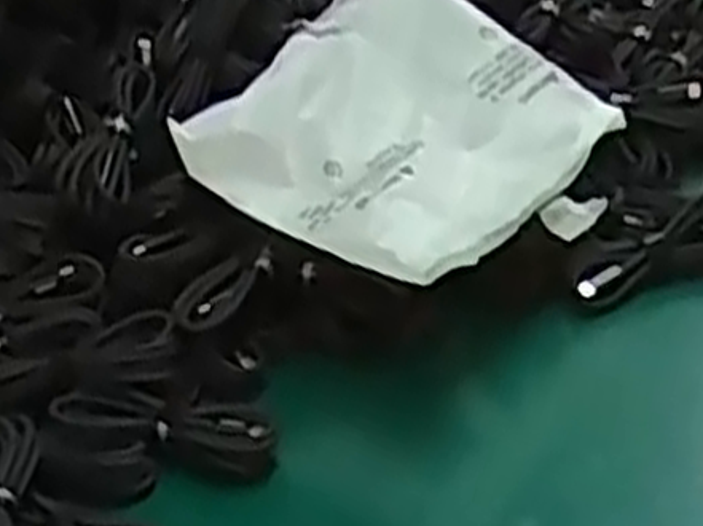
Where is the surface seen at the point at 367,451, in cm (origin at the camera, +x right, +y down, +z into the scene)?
(0.8, 10.1, 67.5)

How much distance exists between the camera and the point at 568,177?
0.653m

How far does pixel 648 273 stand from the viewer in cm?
68.5

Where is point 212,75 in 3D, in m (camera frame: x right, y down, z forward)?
(-0.079, -0.106, 0.732)

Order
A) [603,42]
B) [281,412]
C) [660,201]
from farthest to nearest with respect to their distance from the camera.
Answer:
[603,42]
[660,201]
[281,412]

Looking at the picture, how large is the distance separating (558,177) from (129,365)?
0.234 metres

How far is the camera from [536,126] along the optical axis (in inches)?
26.36

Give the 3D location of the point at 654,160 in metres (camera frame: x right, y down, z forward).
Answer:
(0.178, -0.060, 0.741)

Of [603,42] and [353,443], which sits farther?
[603,42]

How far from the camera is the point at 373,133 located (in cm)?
65.2

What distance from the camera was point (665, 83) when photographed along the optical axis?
29.82 inches

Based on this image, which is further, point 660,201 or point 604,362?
point 660,201

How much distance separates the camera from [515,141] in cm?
65.9

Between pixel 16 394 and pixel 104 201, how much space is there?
111 millimetres

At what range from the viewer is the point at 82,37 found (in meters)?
0.823

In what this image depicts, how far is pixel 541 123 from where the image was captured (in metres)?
0.671

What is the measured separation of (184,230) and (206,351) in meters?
0.080

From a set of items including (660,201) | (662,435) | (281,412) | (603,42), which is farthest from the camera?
(603,42)

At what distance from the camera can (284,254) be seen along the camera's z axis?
0.653m

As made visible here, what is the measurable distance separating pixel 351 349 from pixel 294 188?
94mm

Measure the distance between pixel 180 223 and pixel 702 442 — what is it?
0.962ft

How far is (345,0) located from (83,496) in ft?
0.976
